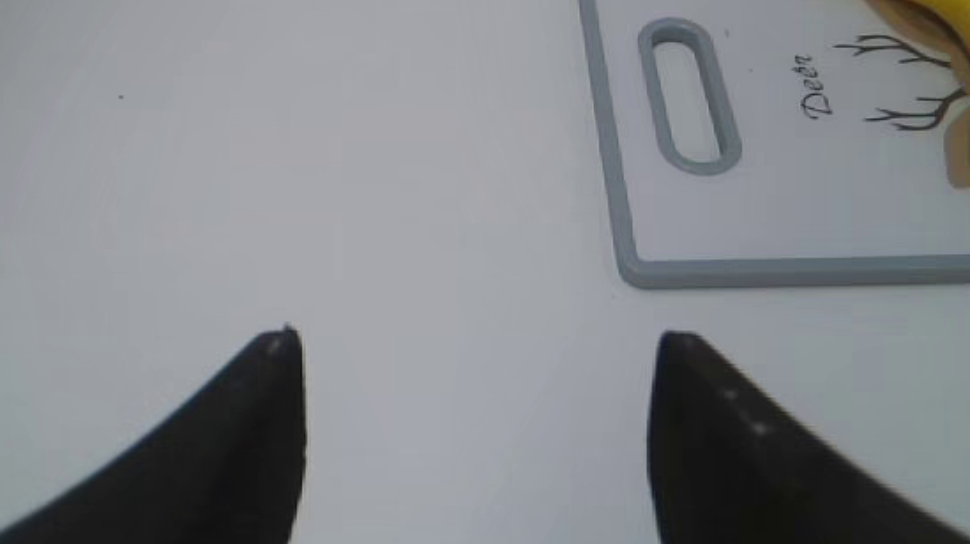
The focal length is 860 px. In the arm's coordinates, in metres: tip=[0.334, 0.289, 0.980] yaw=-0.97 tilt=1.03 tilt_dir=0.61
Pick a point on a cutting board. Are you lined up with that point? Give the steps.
Cutting board: pixel (776, 119)
Going straight down, the gripper lands: below the picture
Gap right in the picture ≈ 0.152 m
Gap up in the picture ≈ 0.245 m
Picture right, in the arm's axes = (cos(yaw), sin(yaw)) = (cos(-0.97), sin(-0.97)) = (0.565, -0.825)
Picture up, in the arm's axes = (-sin(yaw), cos(yaw)) = (0.825, 0.565)
Move = gap right × picture right + gap up × picture up = 0.152 × (0.565, -0.825) + 0.245 × (0.825, 0.565) = (0.288, 0.013) m
Target = tip + move = (0.334, 0.289) + (0.288, 0.013) = (0.622, 0.302) m
Distance to move = √(0.288² + 0.013²) = 0.288 m
Lined up (within 0.02 m)? 0.288 ≥ 0.02, so no
